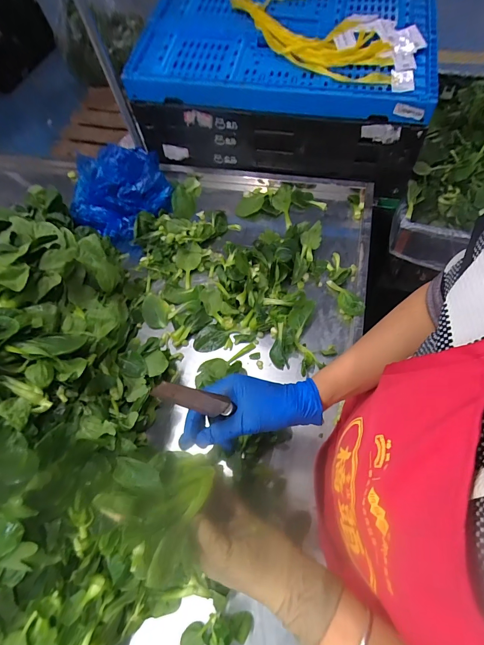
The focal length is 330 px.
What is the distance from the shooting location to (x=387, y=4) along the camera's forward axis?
2.200ft

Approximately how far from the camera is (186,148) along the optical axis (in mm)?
786

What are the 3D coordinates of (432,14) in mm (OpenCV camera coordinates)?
(363, -564, 669)

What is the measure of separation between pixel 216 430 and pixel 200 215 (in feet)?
1.764

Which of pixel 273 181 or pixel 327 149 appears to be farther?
pixel 273 181

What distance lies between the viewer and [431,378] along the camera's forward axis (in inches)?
8.29

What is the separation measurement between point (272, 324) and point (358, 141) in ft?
1.258

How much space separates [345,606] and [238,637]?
232mm

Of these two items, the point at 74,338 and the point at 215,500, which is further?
the point at 74,338

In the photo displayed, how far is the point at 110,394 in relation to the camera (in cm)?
50.3

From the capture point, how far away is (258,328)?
0.616m

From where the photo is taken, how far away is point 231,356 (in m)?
0.634

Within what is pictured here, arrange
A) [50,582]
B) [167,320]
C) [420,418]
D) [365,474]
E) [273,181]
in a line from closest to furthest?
[420,418]
[365,474]
[50,582]
[167,320]
[273,181]

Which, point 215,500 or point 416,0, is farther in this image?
point 416,0

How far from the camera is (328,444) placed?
0.450 meters

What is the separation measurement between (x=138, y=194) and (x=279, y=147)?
29.5cm

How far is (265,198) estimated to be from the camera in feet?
2.458

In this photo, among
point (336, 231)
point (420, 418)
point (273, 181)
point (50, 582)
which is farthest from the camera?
point (336, 231)

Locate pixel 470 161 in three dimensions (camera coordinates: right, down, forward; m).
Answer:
(0.487, -0.333, 0.703)

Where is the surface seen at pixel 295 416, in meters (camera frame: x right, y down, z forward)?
(0.061, 0.107, 0.351)

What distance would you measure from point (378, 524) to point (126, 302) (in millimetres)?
575

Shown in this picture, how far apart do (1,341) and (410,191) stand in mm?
775

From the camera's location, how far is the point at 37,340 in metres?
0.443
